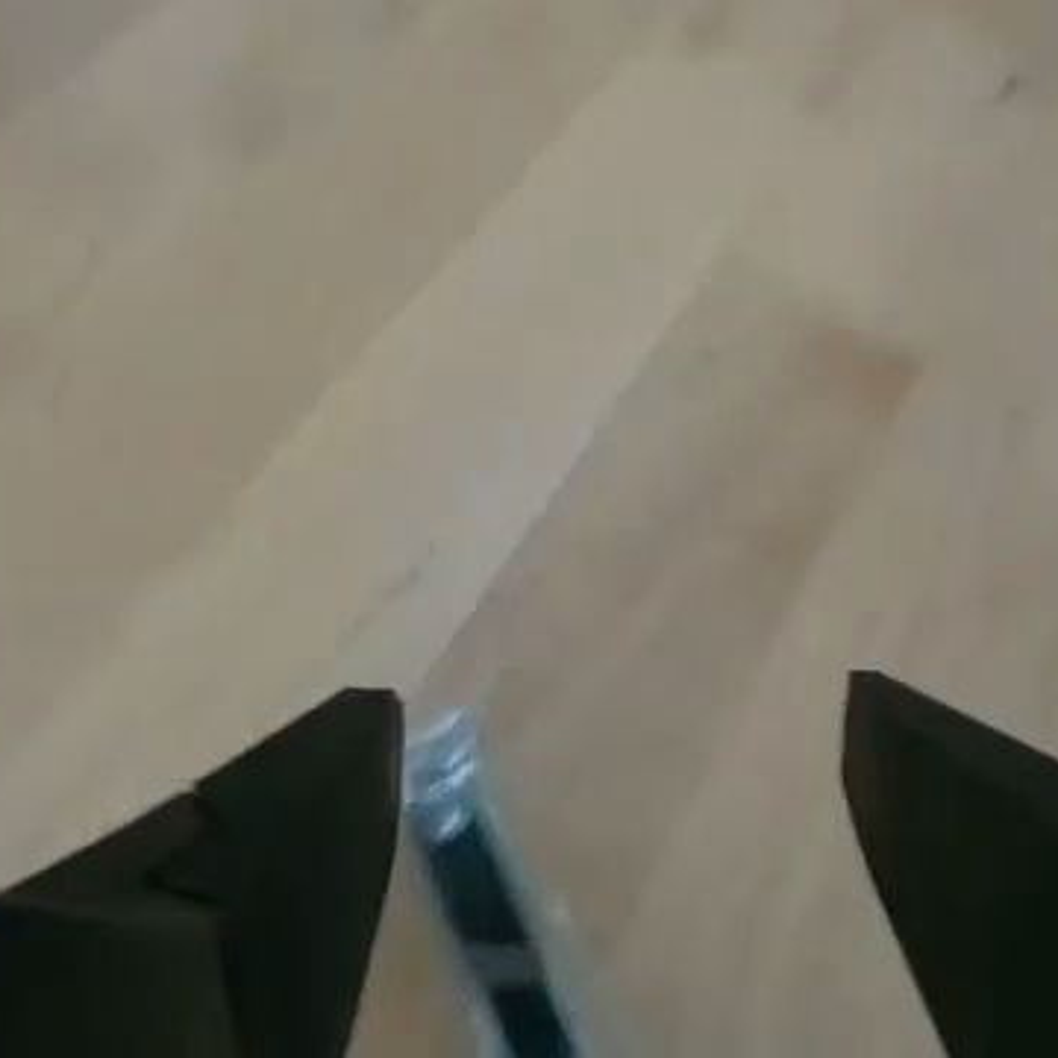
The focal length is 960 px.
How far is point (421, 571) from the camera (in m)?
0.178
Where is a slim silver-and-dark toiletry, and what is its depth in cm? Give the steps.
Location: (468, 865)
Edges: (438, 911), (524, 882)
Size in pixels = √((524 − 438)² + (911 − 882)²) = 91 px
Real size ≈ 1.5 cm
Depth = focal length × real size / size in pixels = 960 × 1.5 / 91 = 15.8 cm
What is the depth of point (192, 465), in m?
0.182
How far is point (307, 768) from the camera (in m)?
0.079
